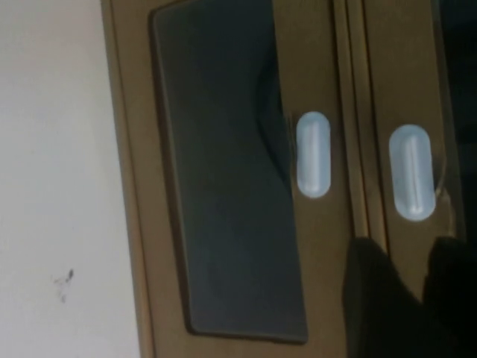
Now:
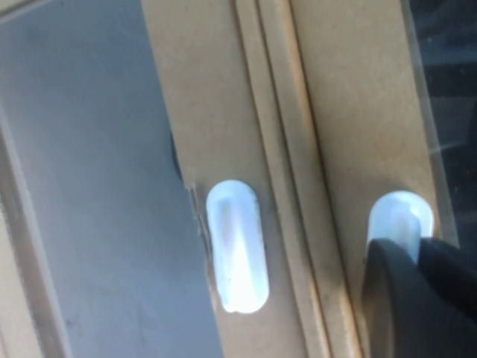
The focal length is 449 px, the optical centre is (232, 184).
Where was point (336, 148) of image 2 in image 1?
[384, 95]
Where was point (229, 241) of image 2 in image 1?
[309, 149]
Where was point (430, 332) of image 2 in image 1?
on the gripper
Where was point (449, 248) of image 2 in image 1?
on the gripper
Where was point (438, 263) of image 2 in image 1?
on the gripper
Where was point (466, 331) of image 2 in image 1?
on the gripper
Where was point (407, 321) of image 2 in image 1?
on the gripper
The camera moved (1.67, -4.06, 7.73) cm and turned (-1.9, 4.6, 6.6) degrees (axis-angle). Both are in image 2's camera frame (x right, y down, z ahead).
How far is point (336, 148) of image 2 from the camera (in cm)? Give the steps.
In image 1: (384, 95)
Lens distortion: small
Without the rotation = (384, 95) rotated by (1.9, -4.6, -6.6) degrees = (334, 67)
Disparity in y = 67 - 148 = -81 px
Pixels from centre = 67 - 184 = -117 px
Depth = (focal length × move down - pixels from centre × move ahead) / disparity = (449 × (-4.06) - (-117) × 7.73) / (-81) = (-1822.94 - (-904.41)) / (-81) = -918.53 / (-81) = 11.3 cm
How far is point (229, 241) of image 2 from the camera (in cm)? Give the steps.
In image 1: (309, 149)
Lens distortion: small
Without the rotation = (309, 149) rotated by (1.9, -4.6, -6.6) degrees = (267, 128)
Disparity in y = 128 - 241 = -113 px
Pixels from centre = 128 - 184 = -56 px
Depth = (focal length × move down - pixels from centre × move ahead) / disparity = (449 × (-4.06) - (-56) × 7.73) / (-113) = (-1822.94 - (-432.88)) / (-113) = -1390.06 / (-113) = 12.3 cm
